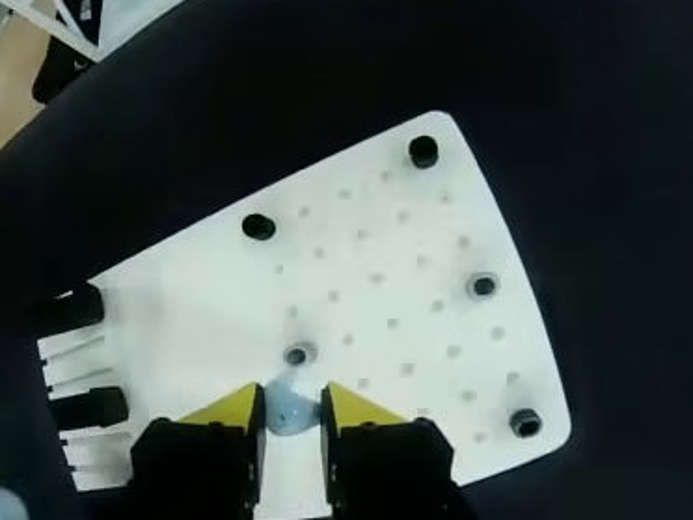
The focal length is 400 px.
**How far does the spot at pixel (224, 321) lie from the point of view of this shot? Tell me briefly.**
Roughly 18.4 cm.

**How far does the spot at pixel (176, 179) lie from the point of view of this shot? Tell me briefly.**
Roughly 20.7 cm.

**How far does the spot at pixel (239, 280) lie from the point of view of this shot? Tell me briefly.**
Roughly 18.5 cm.

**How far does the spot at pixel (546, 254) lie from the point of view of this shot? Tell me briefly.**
Roughly 15.7 cm.

